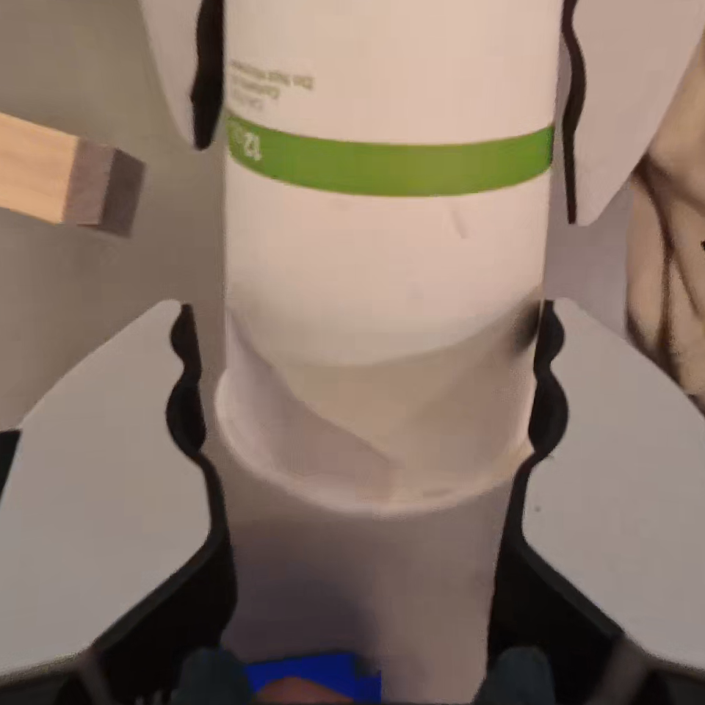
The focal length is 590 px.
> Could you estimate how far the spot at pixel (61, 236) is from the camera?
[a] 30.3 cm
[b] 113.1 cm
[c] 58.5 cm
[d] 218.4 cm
a
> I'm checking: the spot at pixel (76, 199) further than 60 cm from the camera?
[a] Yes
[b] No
b
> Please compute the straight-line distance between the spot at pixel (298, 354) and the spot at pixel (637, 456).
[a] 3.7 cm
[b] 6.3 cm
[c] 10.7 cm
b
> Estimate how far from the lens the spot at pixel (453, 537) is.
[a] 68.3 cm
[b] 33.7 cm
b
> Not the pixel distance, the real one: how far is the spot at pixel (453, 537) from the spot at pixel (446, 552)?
1.0 cm.
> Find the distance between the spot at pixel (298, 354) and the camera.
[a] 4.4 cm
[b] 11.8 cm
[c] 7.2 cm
b
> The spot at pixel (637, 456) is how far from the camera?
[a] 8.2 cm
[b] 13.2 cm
a
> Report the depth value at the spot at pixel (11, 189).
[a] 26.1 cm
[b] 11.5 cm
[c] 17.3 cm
a
